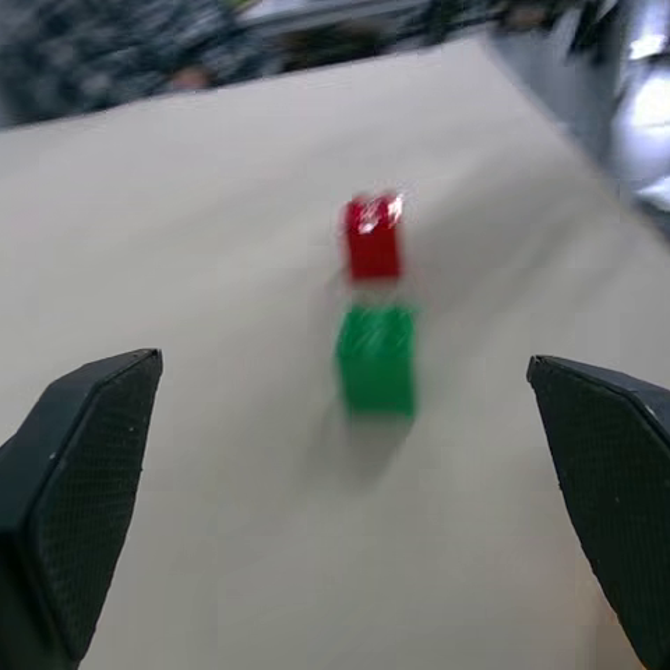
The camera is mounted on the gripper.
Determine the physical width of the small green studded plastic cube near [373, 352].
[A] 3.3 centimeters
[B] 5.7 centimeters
A
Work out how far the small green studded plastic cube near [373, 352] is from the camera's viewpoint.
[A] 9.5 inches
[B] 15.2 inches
A
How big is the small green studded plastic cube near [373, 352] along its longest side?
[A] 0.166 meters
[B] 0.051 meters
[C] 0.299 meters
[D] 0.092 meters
B
